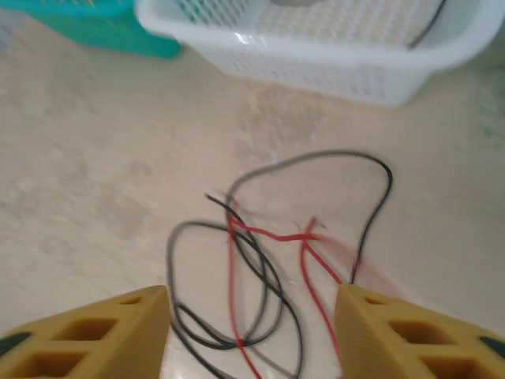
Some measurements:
From the end effector fingertips to the white basket @ column 339, row 47 it is 15.8cm.
To face the teal basket @ column 106, row 24 head-on, the hand should translate 15.4cm to the left and 8.0cm up.
The teal basket @ column 106, row 24 appears at a camera distance of 31.9cm.
